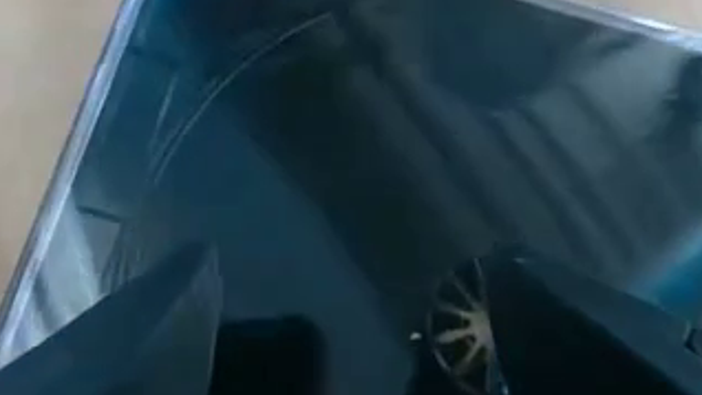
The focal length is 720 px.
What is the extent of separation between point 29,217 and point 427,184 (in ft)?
0.223

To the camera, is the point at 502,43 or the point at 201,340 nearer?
the point at 201,340

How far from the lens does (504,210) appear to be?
12.8 cm

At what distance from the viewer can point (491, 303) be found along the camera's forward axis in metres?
0.106

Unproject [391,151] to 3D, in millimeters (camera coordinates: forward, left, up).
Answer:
(127, -7, 8)

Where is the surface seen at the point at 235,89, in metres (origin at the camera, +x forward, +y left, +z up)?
(0.125, 0.021, 0.019)

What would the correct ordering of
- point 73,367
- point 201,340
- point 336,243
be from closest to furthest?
1. point 73,367
2. point 201,340
3. point 336,243

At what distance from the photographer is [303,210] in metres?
0.122

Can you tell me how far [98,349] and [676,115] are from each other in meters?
0.114

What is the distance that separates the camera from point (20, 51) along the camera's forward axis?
0.122 metres

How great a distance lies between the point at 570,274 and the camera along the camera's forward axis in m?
0.094

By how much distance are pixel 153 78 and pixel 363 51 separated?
0.038 metres

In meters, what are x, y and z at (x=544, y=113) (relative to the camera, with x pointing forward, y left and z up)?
(0.134, -0.035, 0.016)

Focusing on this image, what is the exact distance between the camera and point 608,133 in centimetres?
13.5

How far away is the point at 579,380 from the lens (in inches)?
3.23

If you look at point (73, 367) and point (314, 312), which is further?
point (314, 312)

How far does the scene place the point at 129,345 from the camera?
71 millimetres

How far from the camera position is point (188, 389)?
89 millimetres

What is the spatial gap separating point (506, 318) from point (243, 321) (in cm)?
4.2

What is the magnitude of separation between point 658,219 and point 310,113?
0.065 meters

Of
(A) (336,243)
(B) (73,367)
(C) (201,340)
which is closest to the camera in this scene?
(B) (73,367)

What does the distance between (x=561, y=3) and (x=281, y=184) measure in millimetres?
67
